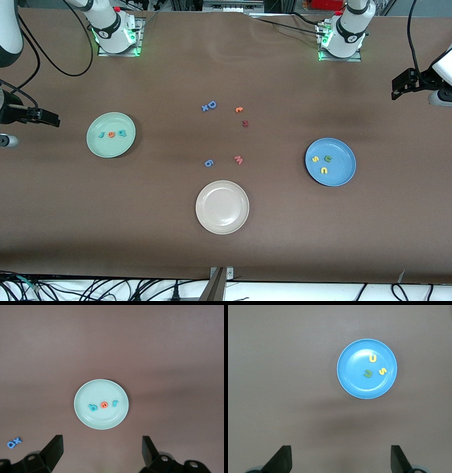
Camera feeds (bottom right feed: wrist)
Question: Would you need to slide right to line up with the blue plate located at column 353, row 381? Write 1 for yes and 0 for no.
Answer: 1

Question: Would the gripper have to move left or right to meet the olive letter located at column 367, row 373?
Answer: right

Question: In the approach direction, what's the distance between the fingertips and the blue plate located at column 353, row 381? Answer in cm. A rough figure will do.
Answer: about 42 centimetres

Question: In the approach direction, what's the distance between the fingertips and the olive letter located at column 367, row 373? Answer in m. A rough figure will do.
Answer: about 0.42 metres

